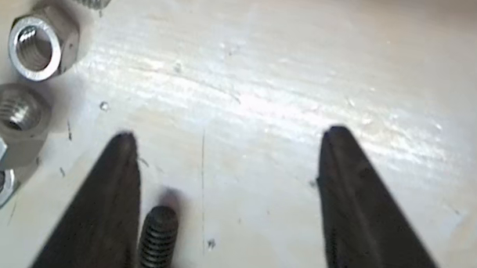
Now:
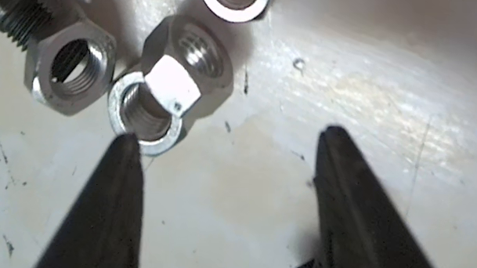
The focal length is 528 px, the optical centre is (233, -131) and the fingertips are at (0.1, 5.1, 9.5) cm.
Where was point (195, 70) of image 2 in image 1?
[7, 127]
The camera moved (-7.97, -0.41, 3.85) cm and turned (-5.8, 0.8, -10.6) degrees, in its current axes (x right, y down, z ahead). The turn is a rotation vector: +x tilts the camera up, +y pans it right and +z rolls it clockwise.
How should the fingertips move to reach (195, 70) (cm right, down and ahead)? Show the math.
In image 1: (7, 127)
Lens distortion: small
With the camera's turn undone = (7, 127) rotated by (5.8, -0.8, 10.6) degrees = (-30, 21)
Parallax in x = -30 - 195 = -225 px
Pixels from centre = -30 - 233 = -263 px
Depth = (focal length * move right - pixels from centre * move ahead) / parallax = (528 * (-7.97) - (-263) * 3.85) / (-225) = (-4208.16 - (-1012.55)) / (-225) = -3195.61 / (-225) = 14.2 cm
Right of the camera ~ -1.0 cm
Down from the camera ~ 5.1 cm
Offset = (right, down, depth) - fingertips = (-1.0, 5.1, 14.2) - (0.1, 5.1, 9.5) = (-1.1, 0.0, 4.7) cm
Between the fingers? no
